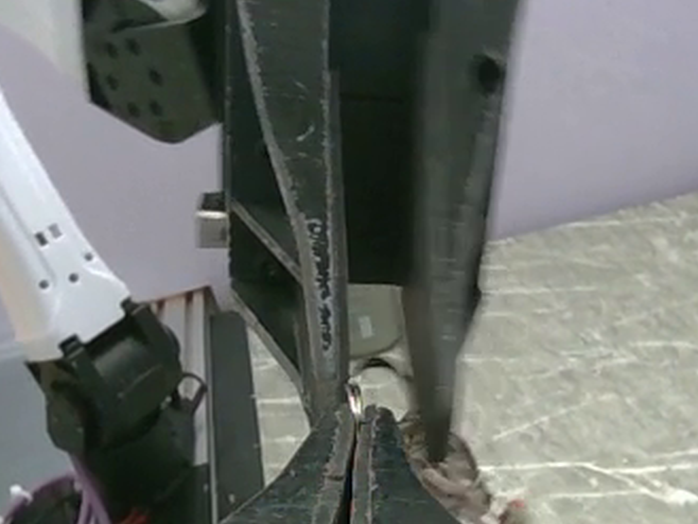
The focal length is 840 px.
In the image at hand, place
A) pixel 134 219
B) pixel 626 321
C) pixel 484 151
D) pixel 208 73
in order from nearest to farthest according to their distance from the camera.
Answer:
1. pixel 484 151
2. pixel 208 73
3. pixel 626 321
4. pixel 134 219

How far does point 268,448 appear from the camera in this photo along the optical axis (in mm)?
636

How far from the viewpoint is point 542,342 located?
686 millimetres

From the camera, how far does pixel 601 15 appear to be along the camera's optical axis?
81.5cm

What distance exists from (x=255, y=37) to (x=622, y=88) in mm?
748

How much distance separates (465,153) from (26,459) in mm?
602

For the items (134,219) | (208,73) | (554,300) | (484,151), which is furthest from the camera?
(134,219)

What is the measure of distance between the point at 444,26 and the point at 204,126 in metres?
0.15

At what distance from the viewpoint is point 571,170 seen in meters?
0.88

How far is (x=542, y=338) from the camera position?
0.69 m

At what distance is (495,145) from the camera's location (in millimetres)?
184

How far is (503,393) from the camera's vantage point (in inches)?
25.07

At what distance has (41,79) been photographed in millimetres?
760

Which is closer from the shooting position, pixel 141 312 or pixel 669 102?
pixel 141 312

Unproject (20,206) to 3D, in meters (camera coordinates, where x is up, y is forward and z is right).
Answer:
(0.031, 0.495, -0.190)

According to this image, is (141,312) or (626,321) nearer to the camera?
(141,312)

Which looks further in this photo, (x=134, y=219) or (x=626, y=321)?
(x=134, y=219)

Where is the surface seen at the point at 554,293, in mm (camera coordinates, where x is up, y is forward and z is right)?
(-29, 747, 186)

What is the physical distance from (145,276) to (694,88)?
600 mm

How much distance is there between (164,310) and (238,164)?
2.170 ft

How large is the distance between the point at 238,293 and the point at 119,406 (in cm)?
34.3

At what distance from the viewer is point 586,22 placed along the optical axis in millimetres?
814

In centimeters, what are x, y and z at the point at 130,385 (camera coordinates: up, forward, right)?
(-7.8, 53.1, -13.8)
